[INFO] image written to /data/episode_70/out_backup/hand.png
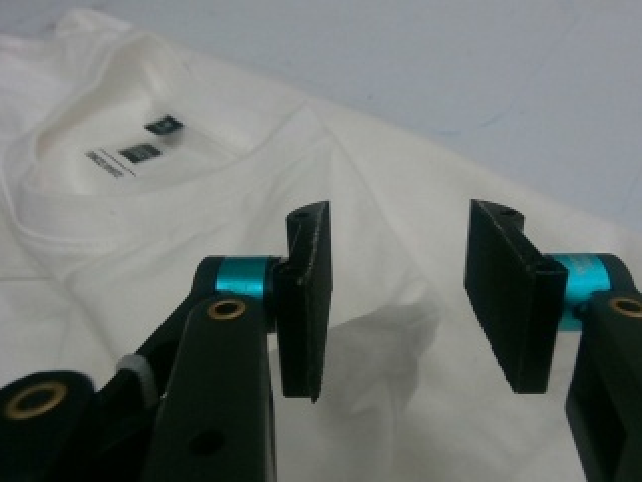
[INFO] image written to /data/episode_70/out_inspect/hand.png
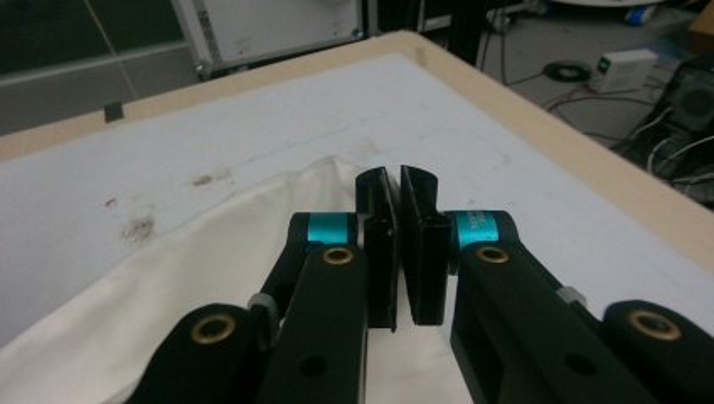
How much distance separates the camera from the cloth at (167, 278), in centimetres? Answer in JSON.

{"answer_cm": 24.5}

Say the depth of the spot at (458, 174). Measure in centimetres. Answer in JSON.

{"answer_cm": 31.4}

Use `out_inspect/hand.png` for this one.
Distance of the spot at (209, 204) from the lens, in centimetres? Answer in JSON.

{"answer_cm": 30.5}

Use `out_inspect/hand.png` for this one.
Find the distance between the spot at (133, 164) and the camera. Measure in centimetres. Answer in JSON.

{"answer_cm": 35.2}

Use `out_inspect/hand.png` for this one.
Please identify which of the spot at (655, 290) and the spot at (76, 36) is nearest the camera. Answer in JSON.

{"answer": "spot at (655, 290)"}

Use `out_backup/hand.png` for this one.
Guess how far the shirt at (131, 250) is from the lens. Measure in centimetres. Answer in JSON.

{"answer_cm": 19.4}

